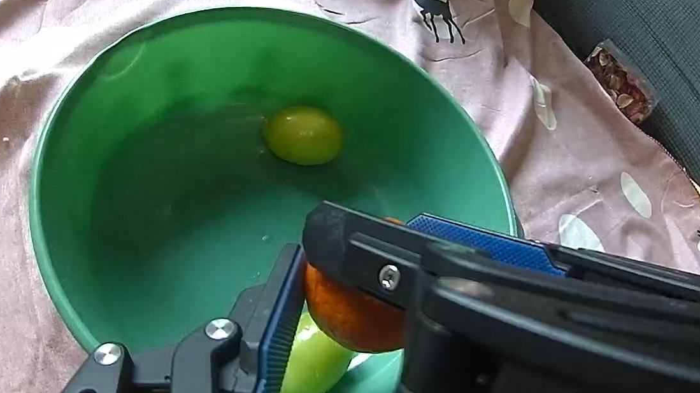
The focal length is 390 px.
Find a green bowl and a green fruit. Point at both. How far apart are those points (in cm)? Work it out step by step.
Green bowl: at (164, 208), depth ≈ 17.9 cm
Green fruit: at (306, 136), depth ≈ 21.8 cm
Gap across the image ≈ 7.9 cm
Depth gap = 21.8 - 17.9 = 3.9 cm
Distance = √(gap across the image² + depth gap²) = √(7.9² + 3.9²) = 8.8 cm
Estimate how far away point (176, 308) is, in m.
0.155
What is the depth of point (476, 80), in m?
0.400
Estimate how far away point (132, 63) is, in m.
0.154
